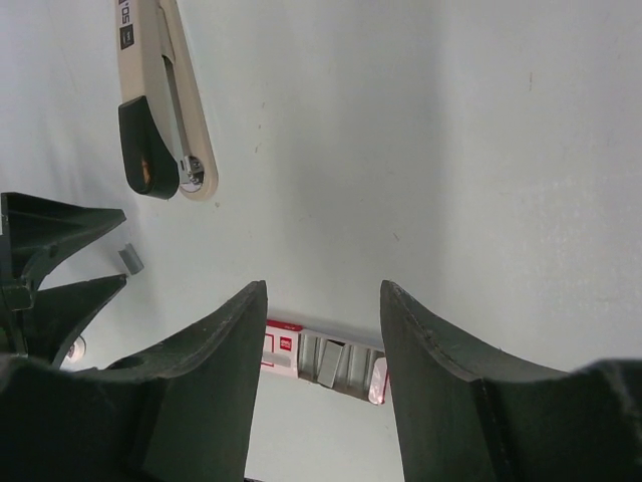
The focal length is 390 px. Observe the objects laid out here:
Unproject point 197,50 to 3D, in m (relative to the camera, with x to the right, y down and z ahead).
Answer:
(-0.097, -0.146, 0.295)

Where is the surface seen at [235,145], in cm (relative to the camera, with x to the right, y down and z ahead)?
(-6.8, -7.4, 29.5)

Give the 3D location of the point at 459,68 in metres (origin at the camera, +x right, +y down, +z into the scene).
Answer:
(0.078, -0.101, 0.225)

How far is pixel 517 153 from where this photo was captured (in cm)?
22.2

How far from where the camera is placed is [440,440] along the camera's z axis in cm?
7.1

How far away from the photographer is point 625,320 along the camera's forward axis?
0.22m

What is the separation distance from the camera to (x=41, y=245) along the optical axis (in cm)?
26.7

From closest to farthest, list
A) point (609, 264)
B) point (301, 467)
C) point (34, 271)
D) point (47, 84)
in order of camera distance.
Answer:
point (609, 264) → point (34, 271) → point (301, 467) → point (47, 84)

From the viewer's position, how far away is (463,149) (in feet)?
0.76

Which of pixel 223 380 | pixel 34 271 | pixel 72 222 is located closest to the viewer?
pixel 223 380

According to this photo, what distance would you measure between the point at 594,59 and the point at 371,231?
153 mm

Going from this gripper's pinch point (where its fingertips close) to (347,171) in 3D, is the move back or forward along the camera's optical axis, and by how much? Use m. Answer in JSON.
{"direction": "forward", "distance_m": 0.115}

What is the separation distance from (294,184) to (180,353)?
21.3 centimetres

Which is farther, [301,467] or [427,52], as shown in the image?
[301,467]

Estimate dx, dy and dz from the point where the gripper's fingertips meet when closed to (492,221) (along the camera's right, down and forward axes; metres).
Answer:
(0.101, -0.030, 0.085)

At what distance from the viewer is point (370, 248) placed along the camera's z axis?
26.8cm

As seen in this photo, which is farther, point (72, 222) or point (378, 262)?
point (72, 222)

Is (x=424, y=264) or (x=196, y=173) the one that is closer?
(x=424, y=264)

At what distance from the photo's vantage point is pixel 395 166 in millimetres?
251

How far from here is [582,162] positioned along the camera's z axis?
21.0 cm

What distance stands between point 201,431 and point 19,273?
0.25 meters

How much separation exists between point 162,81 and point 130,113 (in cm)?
3.4

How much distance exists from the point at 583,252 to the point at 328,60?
0.19 meters

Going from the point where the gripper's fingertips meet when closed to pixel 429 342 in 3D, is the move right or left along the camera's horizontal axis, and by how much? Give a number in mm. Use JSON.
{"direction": "right", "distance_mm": 24}

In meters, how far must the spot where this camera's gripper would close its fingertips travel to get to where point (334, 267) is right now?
0.13

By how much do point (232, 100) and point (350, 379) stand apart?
22.4 centimetres

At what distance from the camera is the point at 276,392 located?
0.32 metres
